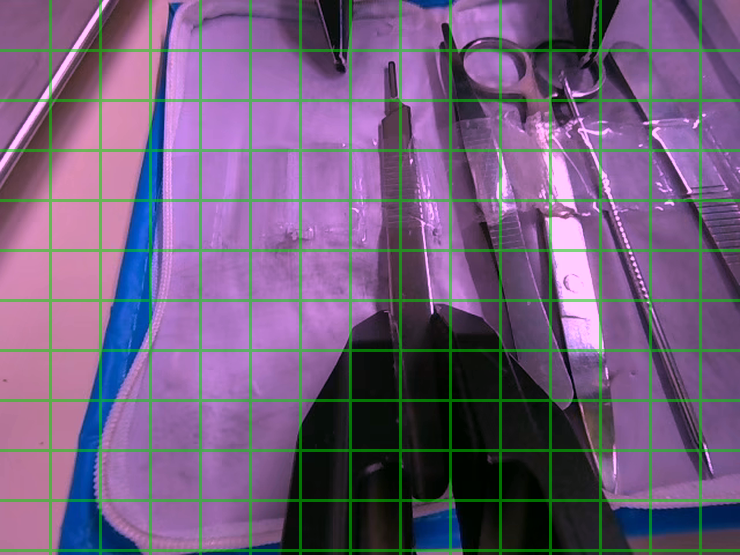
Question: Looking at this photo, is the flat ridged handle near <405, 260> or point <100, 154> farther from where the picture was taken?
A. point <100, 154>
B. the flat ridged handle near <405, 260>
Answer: A

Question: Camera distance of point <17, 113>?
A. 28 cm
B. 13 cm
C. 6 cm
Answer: B

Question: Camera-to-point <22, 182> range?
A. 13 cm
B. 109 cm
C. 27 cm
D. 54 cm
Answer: A

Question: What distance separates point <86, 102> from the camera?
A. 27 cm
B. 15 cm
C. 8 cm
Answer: B

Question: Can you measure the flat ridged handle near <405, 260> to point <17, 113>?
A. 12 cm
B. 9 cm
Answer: A

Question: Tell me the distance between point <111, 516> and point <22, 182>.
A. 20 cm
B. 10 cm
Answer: B

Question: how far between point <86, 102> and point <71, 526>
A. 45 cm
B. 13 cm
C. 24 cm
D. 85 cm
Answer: B

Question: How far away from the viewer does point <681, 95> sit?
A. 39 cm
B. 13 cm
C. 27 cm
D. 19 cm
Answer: B

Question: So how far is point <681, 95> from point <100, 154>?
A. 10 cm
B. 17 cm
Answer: B

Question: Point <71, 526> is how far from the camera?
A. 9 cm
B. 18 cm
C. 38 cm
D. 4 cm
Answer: A

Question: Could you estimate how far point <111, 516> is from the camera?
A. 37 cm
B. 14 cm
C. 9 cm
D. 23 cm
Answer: C

